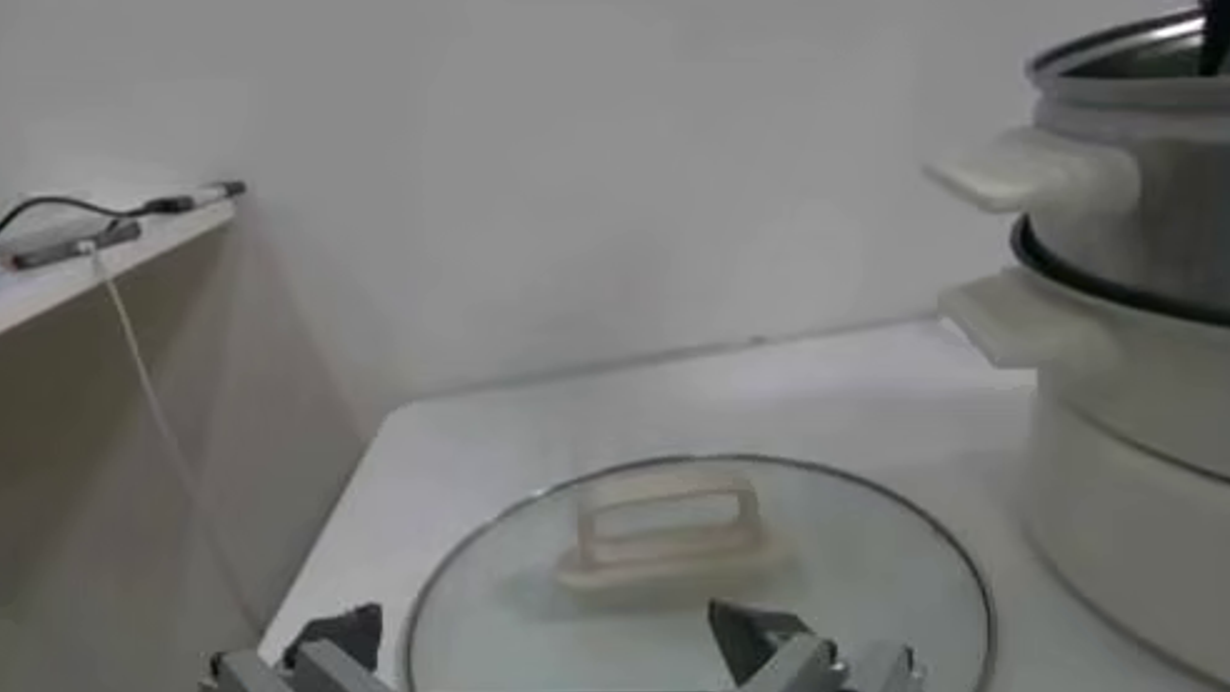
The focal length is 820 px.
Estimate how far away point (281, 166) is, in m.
0.709
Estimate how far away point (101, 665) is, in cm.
96.3
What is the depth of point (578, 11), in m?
0.626
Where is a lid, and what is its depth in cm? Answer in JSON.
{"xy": [561, 608], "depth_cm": 43.4}
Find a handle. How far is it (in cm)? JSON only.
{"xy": [1033, 168], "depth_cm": 28.8}
